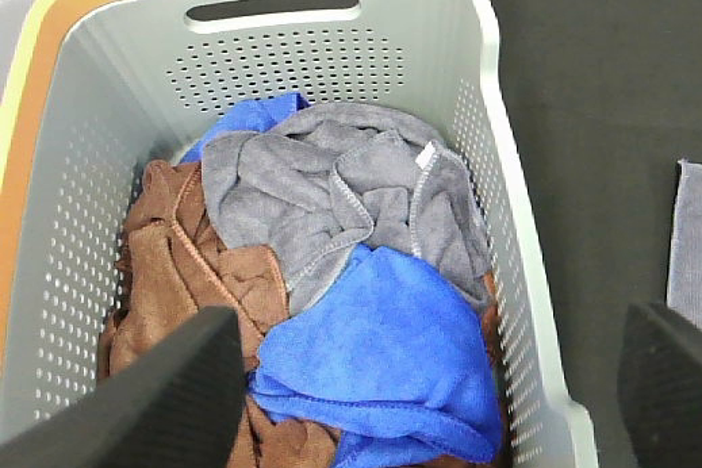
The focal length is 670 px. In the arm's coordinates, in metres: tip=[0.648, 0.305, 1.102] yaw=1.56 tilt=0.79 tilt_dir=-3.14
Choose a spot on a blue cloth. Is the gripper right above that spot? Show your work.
Blue cloth: pixel (383, 361)
Spot straight below the gripper: (421, 441)
Gap right in the picture ≈ -0.024 m
Gap up in the picture ≈ 0.046 m
Picture right, in the arm's axes = (cos(yaw), sin(yaw)) = (cos(1.56), sin(1.56)) = (0.011, 1.000)
Picture up, in the arm's axes = (-sin(yaw), cos(yaw)) = (-1.000, 0.011)
Move = gap right · picture right + gap up · picture up = -0.024 · (0.011, 1.000) + 0.046 · (-1.000, 0.011) = (-0.046, -0.023) m
New position = tip + move = (0.648, 0.305) + (-0.046, -0.023) = (0.602, 0.282) m
Distance to move = √((-0.046)² + (-0.023)²) = 0.051 m
Lined up (within 0.02 m)? 0.051 ≥ 0.02, so no
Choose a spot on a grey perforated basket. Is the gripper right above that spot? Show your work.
Grey perforated basket: pixel (149, 73)
Spot straight below the gripper: (421, 441)
Gap right in the picture ≈ -0.194 m
Gap up in the picture ≈ 0.235 m
Picture right, in the arm's axes = (cos(yaw), sin(yaw)) = (cos(1.56), sin(1.56)) = (0.011, 1.000)
Picture up, in the arm's axes = (-sin(yaw), cos(yaw)) = (-1.000, 0.011)
Move = gap right · picture right + gap up · picture up = -0.194 · (0.011, 1.000) + 0.235 · (-1.000, 0.011) = (-0.237, -0.191) m
New position = tip + move = (0.648, 0.305) + (-0.237, -0.191) = (0.411, 0.114) m
Distance to move = √((-0.237)² + (-0.191)²) = 0.304 m
Lined up (within 0.02 m)? 0.304 ≥ 0.02, so no
